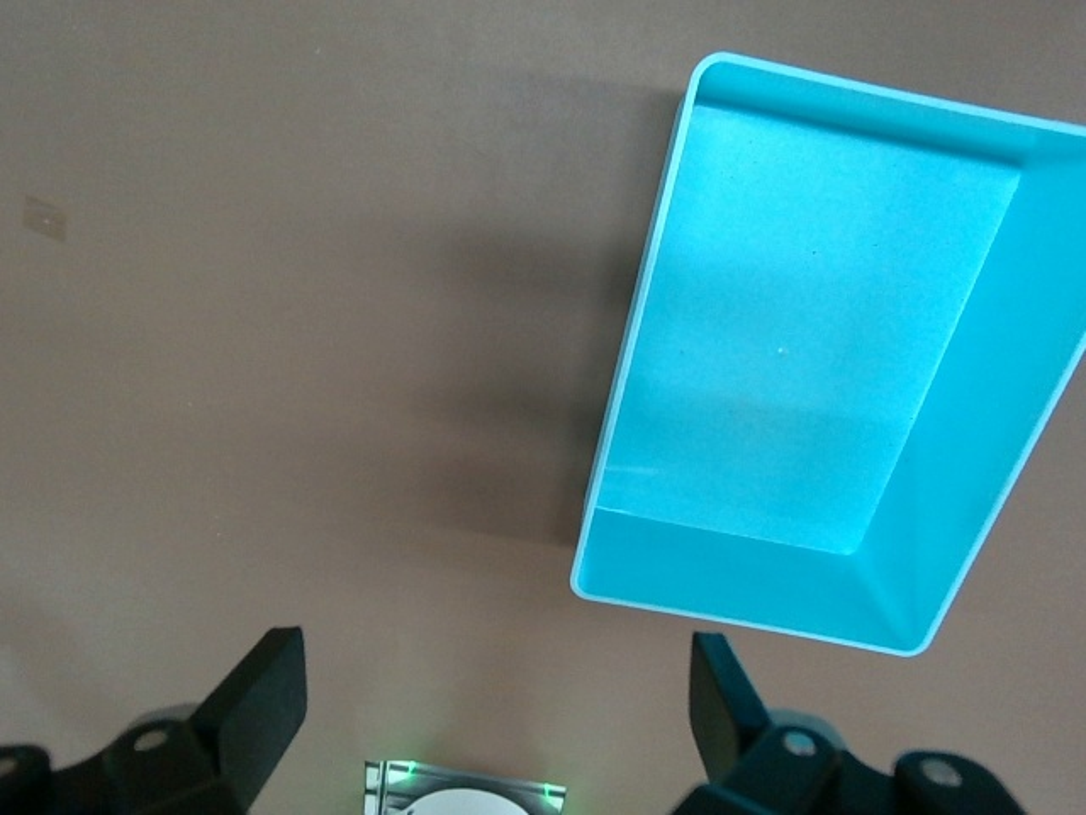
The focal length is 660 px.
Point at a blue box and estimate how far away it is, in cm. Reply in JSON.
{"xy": [857, 323], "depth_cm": 45.5}
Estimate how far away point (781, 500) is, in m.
0.508
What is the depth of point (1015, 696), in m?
0.574
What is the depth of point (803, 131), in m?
0.411
